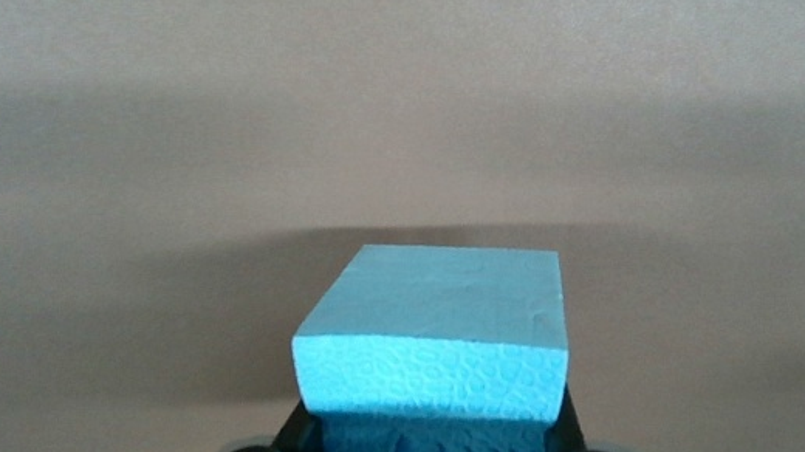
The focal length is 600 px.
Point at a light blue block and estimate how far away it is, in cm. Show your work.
Position in the image: (432, 350)
Endpoints: (305, 402), (557, 409)
Size in the image = √((557 - 305)² + (409 - 402)²) = 252 px
Actual size ≈ 5.6 cm
Distance from the camera = focal length × actual size / size in the image = 600 × 5.6 / 252 = 13.3 cm
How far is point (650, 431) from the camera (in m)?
0.278
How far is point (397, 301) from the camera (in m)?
0.147
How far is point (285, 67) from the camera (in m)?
0.211
